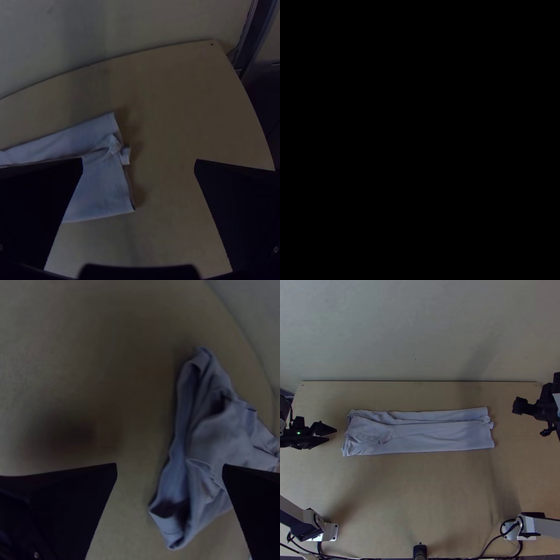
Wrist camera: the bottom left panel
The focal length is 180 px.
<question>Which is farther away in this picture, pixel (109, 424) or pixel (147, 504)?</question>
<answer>pixel (147, 504)</answer>
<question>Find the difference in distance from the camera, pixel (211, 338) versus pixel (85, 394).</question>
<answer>11.0 centimeters</answer>
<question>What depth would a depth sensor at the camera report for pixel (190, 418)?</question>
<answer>17.8 centimeters</answer>
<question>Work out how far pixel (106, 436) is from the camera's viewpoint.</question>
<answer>13.5 centimeters</answer>
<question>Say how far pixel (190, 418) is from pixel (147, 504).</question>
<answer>9.6 centimeters</answer>
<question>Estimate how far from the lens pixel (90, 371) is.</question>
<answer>12.6 centimeters</answer>
